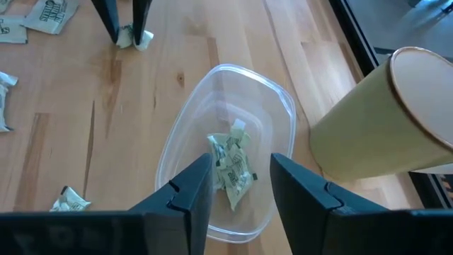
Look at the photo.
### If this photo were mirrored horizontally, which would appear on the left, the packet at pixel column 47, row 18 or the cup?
the cup

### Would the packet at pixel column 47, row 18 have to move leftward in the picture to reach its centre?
no

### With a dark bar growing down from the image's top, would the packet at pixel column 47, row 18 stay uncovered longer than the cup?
no

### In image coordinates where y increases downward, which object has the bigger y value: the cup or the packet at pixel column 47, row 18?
the cup

